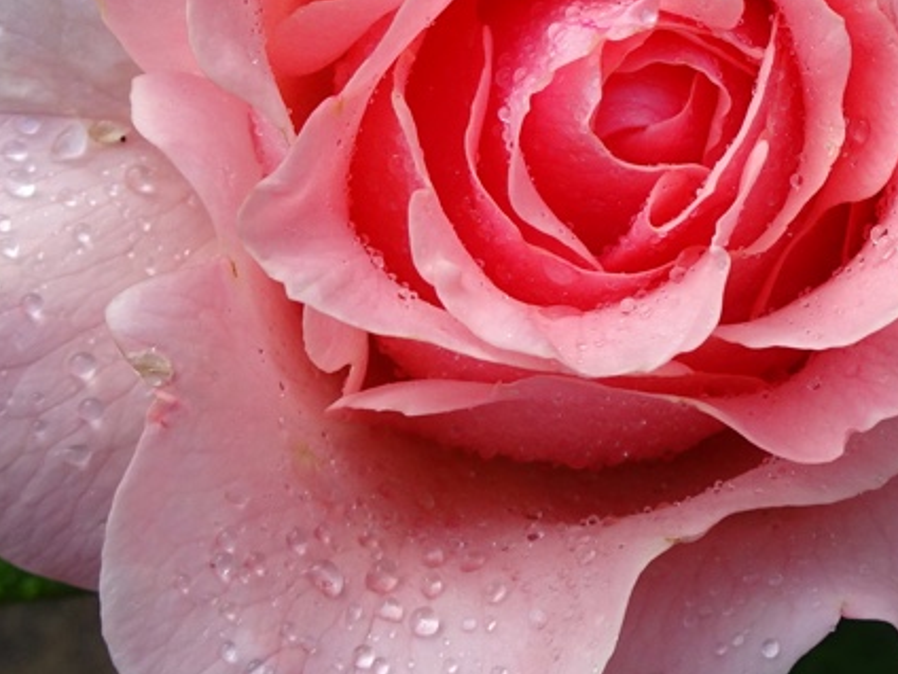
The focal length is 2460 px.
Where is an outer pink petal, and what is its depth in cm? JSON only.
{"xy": [375, 571], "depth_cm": 16.9}
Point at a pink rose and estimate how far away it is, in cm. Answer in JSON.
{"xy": [532, 191], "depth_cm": 16.9}
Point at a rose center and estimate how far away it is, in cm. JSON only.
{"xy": [655, 115], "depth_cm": 17.3}
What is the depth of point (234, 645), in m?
0.162
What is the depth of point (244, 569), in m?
0.164
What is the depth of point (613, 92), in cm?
17.4
